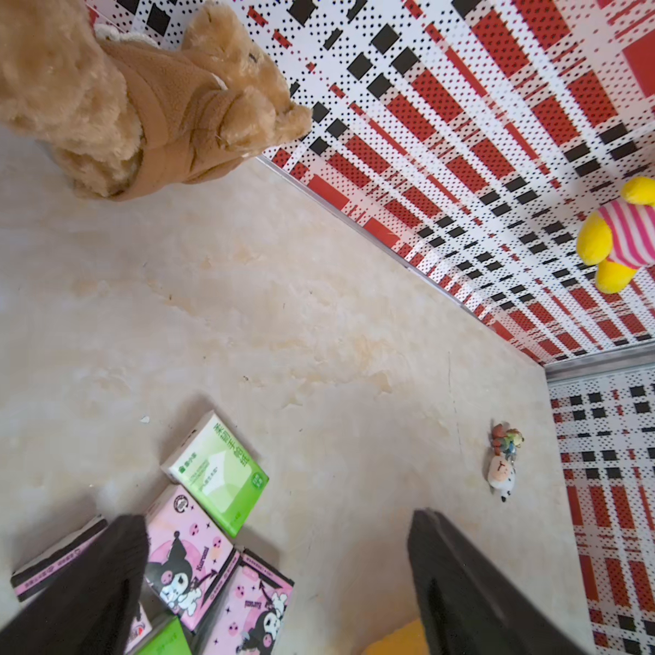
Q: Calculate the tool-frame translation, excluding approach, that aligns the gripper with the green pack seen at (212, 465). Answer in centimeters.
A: You'd move 4.9 cm left and 13.0 cm down.
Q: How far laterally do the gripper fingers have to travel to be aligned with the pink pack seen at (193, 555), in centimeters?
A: Close to 5.8 cm left.
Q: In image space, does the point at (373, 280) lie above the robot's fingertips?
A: Yes.
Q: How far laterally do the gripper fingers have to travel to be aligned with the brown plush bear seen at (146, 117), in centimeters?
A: Close to 8.8 cm left.
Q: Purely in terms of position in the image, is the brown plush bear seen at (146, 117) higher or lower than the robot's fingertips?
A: In the image, the brown plush bear seen at (146, 117) appears higher than the robot's fingertips.
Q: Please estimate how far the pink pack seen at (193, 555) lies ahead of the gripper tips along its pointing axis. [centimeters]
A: About 9.8 cm, forward only.
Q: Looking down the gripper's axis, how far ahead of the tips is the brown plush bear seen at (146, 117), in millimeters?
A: Estimated 221 mm.
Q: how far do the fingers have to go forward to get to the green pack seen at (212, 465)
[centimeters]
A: That'd be 14.4 cm.
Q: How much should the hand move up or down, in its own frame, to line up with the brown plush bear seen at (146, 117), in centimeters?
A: It's 9.3 cm up in the gripper's frame.
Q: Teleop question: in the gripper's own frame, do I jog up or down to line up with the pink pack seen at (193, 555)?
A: It's down.
